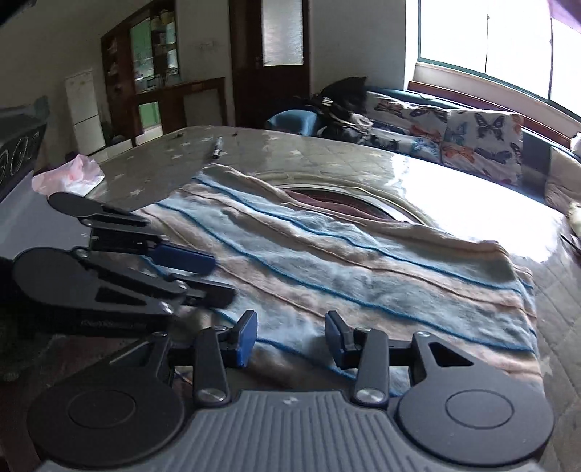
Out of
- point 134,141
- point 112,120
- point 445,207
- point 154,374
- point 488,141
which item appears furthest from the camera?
point 112,120

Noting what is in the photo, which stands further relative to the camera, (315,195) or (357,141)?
(357,141)

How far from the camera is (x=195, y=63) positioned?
2.348m

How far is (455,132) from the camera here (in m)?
1.375

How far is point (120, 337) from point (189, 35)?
3.404 metres

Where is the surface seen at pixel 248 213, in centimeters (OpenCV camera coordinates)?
(-4.3, -3.9, 27.1)

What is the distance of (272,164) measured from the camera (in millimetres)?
425

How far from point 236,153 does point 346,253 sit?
0.342 m

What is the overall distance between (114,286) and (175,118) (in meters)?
3.450

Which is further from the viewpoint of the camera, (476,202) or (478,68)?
(478,68)

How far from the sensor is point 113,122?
3775mm

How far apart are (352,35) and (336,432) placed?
2300mm

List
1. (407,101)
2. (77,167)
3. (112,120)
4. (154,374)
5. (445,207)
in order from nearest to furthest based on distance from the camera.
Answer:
(154,374)
(445,207)
(77,167)
(407,101)
(112,120)

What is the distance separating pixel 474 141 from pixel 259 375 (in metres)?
1.849

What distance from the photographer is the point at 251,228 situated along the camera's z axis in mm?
260

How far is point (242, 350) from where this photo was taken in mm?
96

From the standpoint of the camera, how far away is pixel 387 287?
19.6 cm

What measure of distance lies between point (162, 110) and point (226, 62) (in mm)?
1091

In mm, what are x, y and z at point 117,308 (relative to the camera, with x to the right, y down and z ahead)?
(-78, 26, 102)

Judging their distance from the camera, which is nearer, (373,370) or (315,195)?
(373,370)

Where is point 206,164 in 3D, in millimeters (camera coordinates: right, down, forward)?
(-147, -153, 440)

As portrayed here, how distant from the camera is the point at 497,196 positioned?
35.2 centimetres

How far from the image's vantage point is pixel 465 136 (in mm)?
1347
